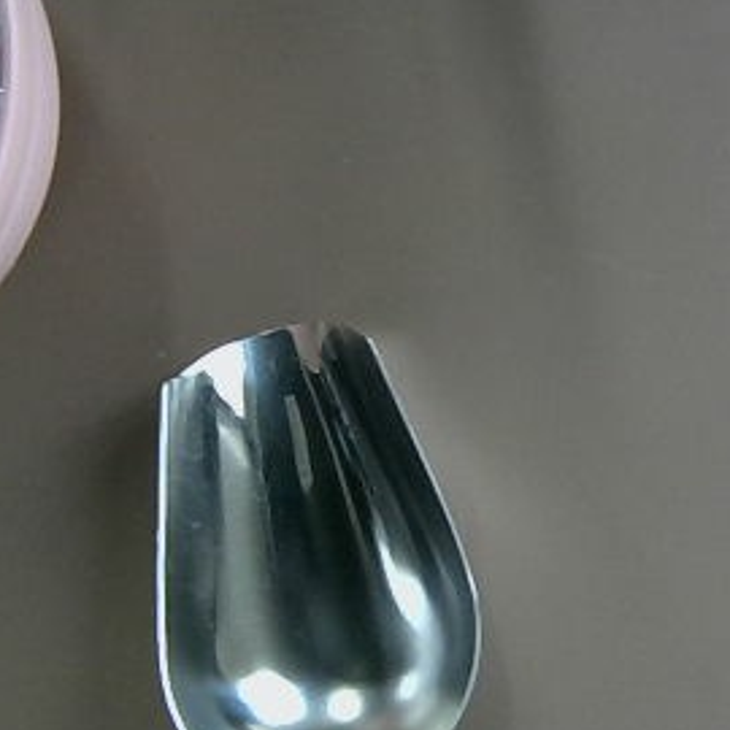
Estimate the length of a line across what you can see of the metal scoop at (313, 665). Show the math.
Physical size ≈ 9.5 cm
Edge pixels: (160, 665), (474, 665)
Size in the image = 474 − 160 = 314 px
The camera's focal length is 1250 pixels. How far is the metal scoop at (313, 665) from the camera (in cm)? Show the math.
Distance from the camera = focal length × physical size ÷ size in the image = 1250 × 9.5 ÷ 314 = 37.8 cm
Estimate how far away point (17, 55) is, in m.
0.328
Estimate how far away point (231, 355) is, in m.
0.404
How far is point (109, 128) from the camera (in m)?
0.421
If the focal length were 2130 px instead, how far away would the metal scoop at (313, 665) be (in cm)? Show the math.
Distance from the camera = focal length × physical size ÷ size in the image = 2130 × 9.5 ÷ 314 = 64.4 cm
